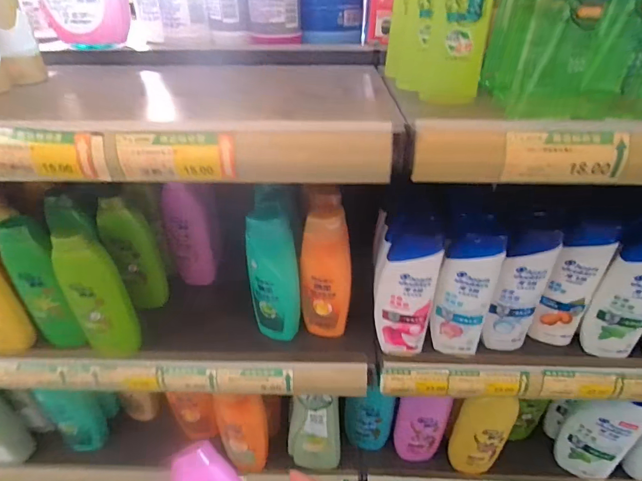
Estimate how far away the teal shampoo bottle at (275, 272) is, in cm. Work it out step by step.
Edges: (265, 185), (278, 340)
Actual size: about 17.7 cm
Apparent size = sqrt((278 - 265)^2 + (340 - 185)^2) = 156 px
Focal length: about 380 px
Depth = focal length * actual size / apparent size = 380 * 17.7 / 156 = 43.1 cm
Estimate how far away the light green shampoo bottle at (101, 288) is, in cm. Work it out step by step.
Edges: (70, 236), (123, 355)
Actual size: about 13.9 cm
Apparent size = sqrt((123 - 70)^2 + (355 - 236)^2) = 130 px
Depth = focal length * actual size / apparent size = 380 * 13.9 / 130 = 40.6 cm
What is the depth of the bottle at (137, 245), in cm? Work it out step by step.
Edges: (104, 196), (162, 307)
Actual size: about 15.5 cm
Apparent size = sqrt((162 - 104)^2 + (307 - 196)^2) = 125 px
Depth = focal length * actual size / apparent size = 380 * 15.5 / 125 = 47.1 cm
